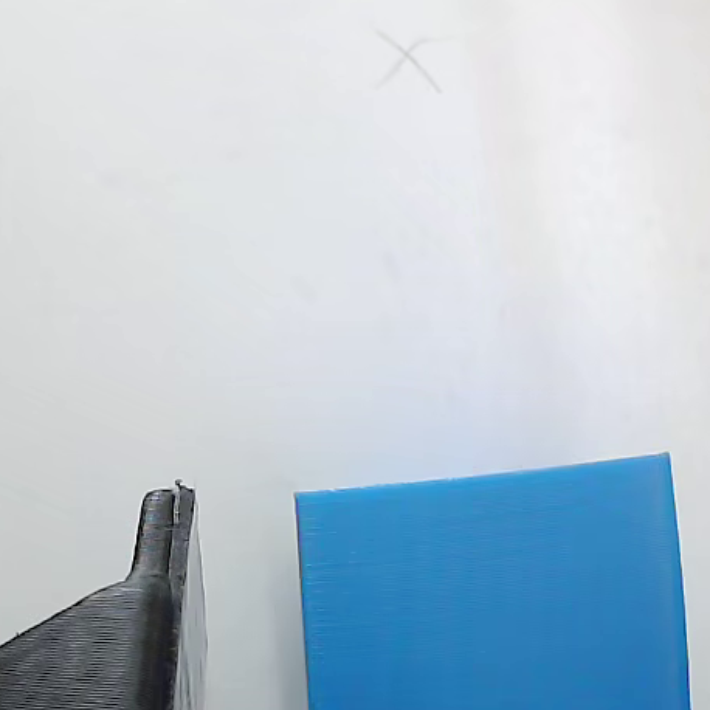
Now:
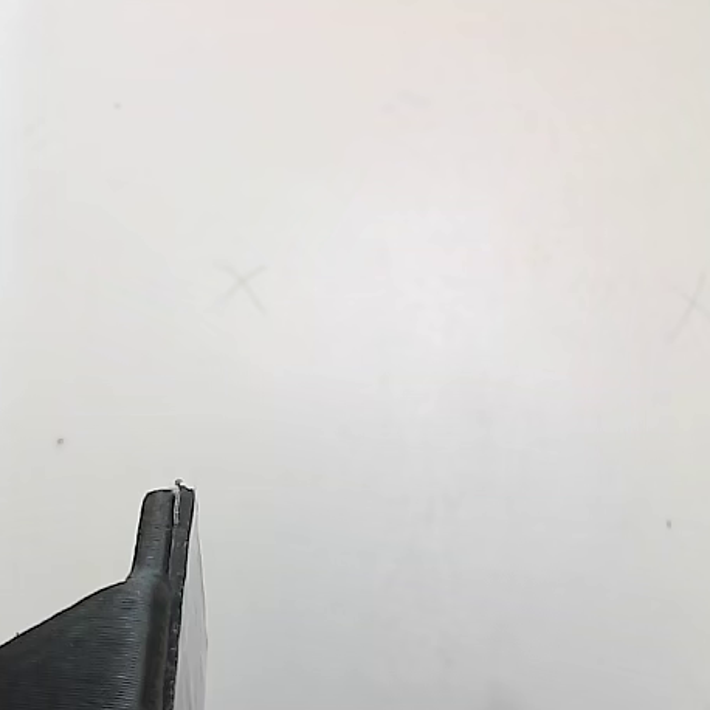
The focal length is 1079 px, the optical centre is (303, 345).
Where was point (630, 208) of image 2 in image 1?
out of view
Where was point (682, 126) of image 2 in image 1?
out of view
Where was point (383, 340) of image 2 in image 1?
out of view
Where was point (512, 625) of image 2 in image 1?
out of view
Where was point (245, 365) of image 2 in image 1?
out of view
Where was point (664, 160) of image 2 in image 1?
out of view
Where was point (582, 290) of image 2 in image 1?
out of view
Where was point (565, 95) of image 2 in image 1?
out of view
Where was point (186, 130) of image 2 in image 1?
out of view
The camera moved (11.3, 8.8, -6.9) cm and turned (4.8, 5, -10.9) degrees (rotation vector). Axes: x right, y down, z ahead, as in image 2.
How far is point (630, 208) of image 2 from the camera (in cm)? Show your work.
In image 1: out of view, so can't triangulate
Depth by eye ≈ 24.7 cm
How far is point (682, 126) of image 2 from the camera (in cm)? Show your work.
In image 1: out of view, so can't triangulate
Depth by eye ≈ 25.8 cm
